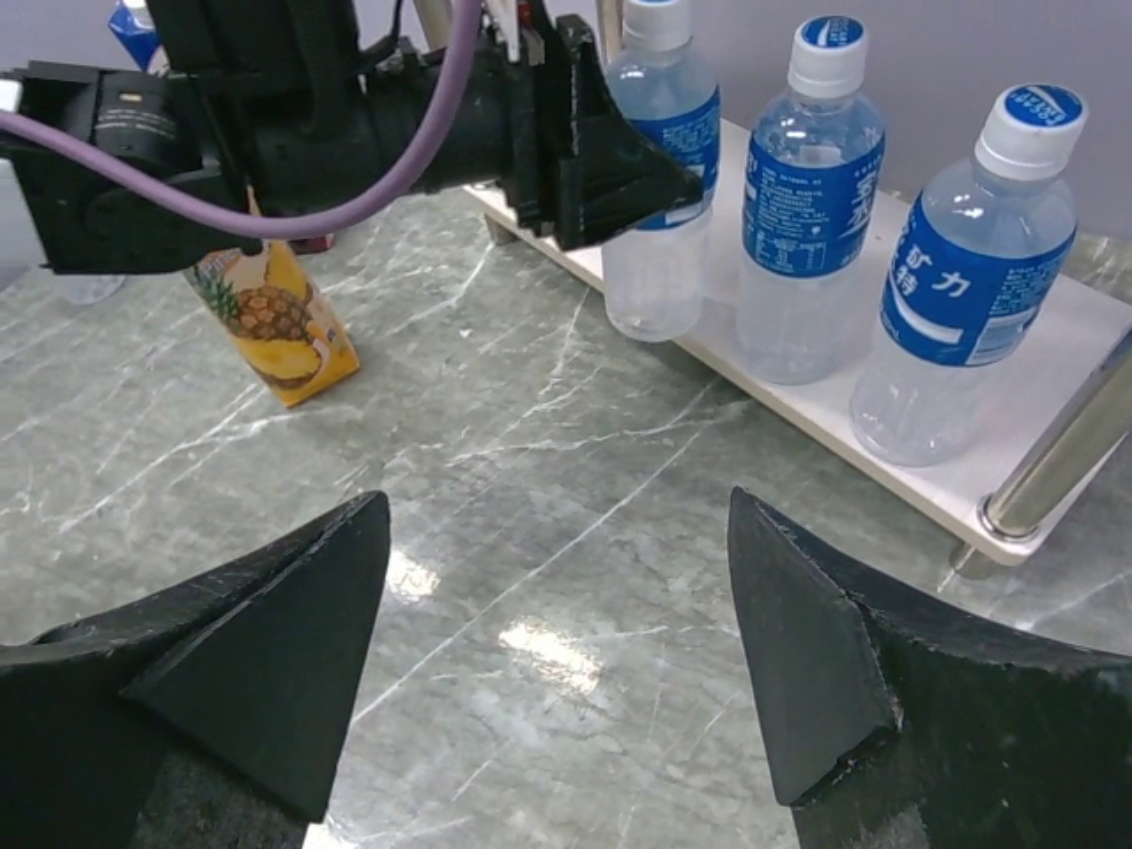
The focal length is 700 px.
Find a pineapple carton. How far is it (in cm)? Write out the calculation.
Location: (280, 326)
Edge pixels: (233, 345), (316, 290)
Apparent size = √((316 - 233)² + (345 - 290)²) = 100 px
True size ≈ 7.1 cm
Distance = focal length · true size / apparent size = 700 · 7.1 / 100 = 49.7 cm
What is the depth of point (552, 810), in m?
0.386
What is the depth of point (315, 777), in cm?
10.9
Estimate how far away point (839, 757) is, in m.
0.082
